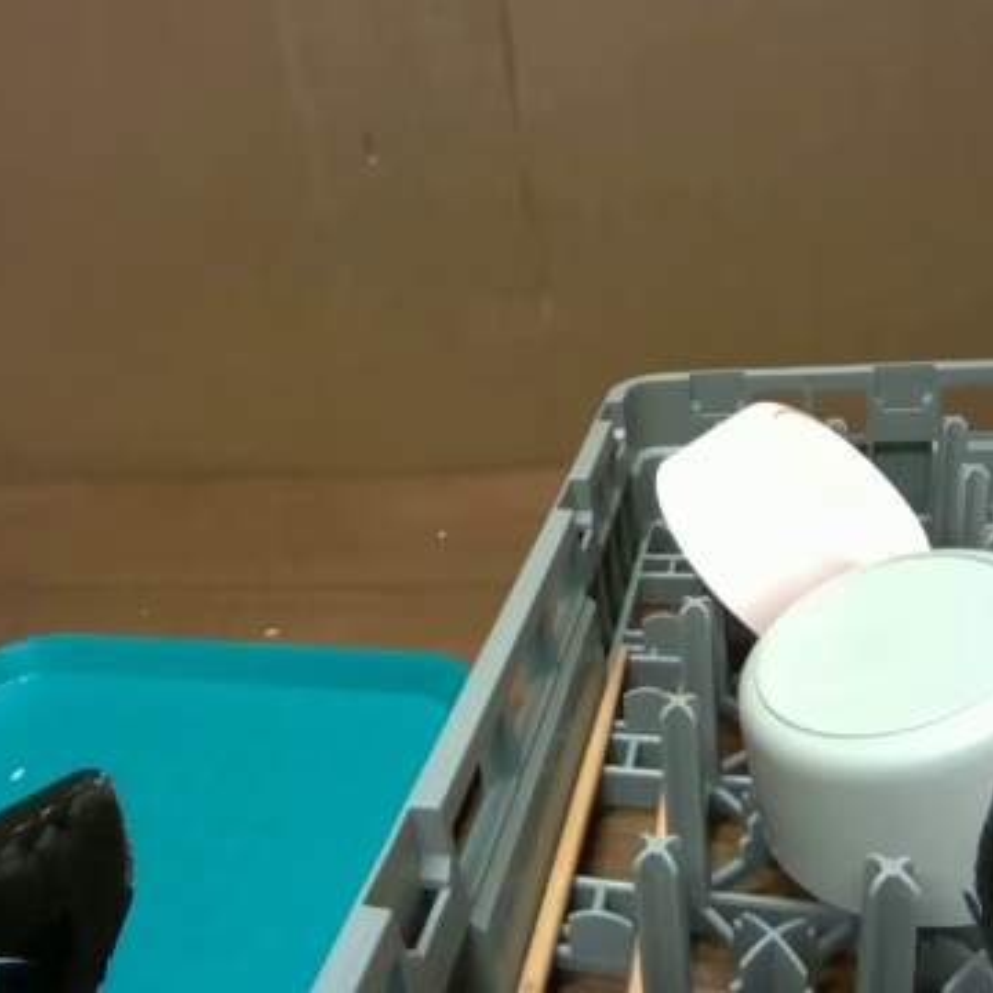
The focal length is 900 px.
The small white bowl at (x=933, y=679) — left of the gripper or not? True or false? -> false
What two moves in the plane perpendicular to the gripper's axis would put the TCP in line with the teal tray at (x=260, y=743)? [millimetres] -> left by 131mm, down by 197mm
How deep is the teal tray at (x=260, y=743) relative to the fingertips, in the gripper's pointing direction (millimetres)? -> 245mm
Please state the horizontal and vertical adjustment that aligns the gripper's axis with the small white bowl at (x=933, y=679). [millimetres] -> right by 96mm, down by 65mm
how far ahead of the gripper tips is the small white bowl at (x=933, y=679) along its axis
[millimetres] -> 114mm
